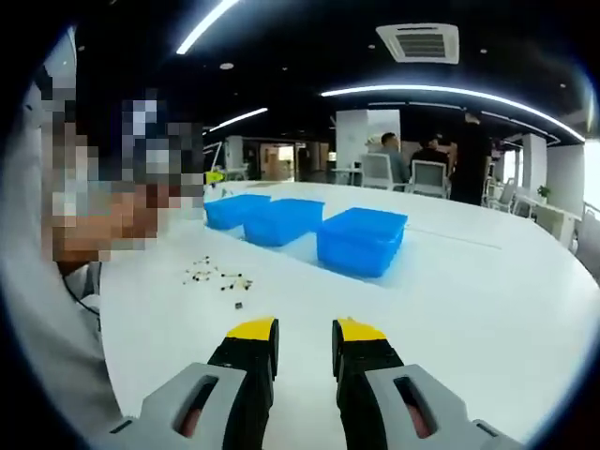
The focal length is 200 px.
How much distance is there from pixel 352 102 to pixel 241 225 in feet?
16.68

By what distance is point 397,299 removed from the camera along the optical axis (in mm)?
207

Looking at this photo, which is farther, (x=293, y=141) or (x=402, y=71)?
(x=293, y=141)

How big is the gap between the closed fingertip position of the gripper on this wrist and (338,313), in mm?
81

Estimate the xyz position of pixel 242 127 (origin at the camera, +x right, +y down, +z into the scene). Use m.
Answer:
(-1.534, -2.391, 4.191)

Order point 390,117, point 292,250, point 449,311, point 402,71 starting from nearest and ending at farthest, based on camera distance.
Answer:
point 449,311 → point 292,250 → point 402,71 → point 390,117

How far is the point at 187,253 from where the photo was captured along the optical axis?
329 mm

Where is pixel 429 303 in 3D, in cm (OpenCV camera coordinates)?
(15.0, 9.3, 19.2)

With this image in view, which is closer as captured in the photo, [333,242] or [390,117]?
[333,242]

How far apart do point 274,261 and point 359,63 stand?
3385mm

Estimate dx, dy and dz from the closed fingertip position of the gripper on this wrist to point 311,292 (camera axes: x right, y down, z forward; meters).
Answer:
(-0.004, 0.025, 0.107)

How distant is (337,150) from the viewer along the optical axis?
15.272ft

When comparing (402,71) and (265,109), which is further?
(265,109)

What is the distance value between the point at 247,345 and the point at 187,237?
418 mm

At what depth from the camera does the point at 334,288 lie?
0.786 feet

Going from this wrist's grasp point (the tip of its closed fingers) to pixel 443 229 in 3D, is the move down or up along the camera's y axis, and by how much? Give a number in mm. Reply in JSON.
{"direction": "up", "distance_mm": 49}

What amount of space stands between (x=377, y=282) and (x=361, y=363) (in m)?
0.20

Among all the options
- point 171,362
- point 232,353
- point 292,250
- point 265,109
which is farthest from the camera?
point 265,109

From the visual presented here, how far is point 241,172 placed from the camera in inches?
176.37

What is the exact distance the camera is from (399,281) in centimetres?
24.2

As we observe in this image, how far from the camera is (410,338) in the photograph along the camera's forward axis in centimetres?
14.8

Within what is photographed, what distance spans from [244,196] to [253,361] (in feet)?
1.97

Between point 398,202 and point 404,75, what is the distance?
3220mm

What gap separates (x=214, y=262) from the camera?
0.30 meters

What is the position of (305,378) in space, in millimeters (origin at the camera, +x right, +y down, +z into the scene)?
(0, 119, 122)

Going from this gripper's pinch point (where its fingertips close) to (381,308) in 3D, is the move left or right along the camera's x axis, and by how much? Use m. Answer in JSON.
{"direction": "right", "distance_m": 0.073}

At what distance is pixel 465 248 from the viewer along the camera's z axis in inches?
12.31
